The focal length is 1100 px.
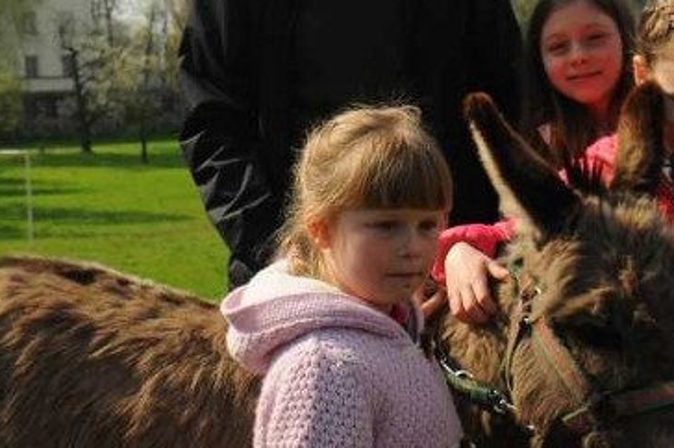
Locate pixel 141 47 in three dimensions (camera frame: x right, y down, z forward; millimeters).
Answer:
(-11588, -10482, 64576)

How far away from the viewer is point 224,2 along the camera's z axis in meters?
3.45

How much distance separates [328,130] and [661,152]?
912 millimetres

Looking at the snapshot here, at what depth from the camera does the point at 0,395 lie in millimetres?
3705

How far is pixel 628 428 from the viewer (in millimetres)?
2380

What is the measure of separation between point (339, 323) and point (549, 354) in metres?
0.55

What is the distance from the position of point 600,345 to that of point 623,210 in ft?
1.13

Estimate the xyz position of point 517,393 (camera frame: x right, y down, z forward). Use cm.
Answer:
(41, 39, 256)

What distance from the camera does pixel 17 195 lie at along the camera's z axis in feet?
117

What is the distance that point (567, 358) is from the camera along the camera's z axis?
2468mm

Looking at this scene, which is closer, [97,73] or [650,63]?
[650,63]

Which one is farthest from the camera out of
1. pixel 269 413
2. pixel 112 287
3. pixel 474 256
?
pixel 112 287

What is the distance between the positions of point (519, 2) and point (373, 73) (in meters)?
51.3

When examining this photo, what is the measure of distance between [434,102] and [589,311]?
1.29 m

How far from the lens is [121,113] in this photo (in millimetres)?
63592

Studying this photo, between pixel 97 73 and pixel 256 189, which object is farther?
pixel 97 73

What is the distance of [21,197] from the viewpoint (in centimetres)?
3466

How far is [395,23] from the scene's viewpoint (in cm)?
352

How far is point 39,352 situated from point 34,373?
0.25 ft

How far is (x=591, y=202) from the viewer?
8.59 feet

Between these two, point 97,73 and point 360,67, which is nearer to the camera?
point 360,67

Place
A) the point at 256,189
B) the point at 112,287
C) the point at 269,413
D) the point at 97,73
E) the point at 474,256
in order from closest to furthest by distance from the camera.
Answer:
the point at 269,413 < the point at 474,256 < the point at 256,189 < the point at 112,287 < the point at 97,73

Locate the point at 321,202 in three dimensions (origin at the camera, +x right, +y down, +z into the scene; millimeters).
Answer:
(-35, -45, 2319)
